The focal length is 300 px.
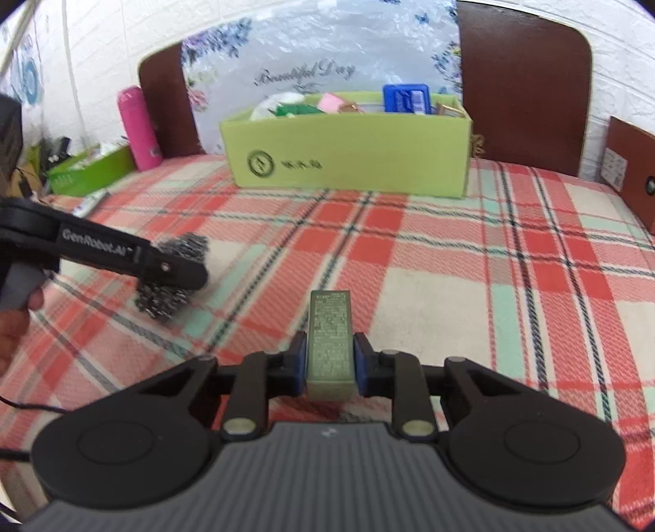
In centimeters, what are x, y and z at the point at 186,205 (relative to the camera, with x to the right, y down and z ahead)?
(-18.2, -7.7, 35.8)

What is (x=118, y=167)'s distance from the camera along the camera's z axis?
21.03 inches

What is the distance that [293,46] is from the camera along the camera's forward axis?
38.1cm

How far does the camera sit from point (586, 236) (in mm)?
226

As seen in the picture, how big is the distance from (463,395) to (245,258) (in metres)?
0.218

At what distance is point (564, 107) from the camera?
0.294m

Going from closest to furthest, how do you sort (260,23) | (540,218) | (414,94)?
1. (540,218)
2. (414,94)
3. (260,23)

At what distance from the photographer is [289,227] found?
284mm

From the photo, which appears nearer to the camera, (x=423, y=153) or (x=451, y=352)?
(x=451, y=352)

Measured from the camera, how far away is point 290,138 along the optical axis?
0.306 m

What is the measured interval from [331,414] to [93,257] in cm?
13.5

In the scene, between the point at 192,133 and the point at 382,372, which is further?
the point at 192,133

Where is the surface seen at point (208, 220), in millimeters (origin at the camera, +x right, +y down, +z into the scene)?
(-133, -49, 318)

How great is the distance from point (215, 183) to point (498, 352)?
391mm

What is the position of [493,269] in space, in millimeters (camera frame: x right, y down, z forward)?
(130, 4, 214)

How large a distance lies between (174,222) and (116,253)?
0.242m

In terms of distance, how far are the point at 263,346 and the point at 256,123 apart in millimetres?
242

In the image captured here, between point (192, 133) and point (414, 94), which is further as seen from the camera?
point (192, 133)

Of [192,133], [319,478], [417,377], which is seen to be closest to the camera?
[319,478]

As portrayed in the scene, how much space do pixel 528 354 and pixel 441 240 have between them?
0.126 meters

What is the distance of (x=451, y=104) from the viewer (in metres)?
0.356

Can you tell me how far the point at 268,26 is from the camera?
0.368 meters

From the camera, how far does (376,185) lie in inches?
12.46
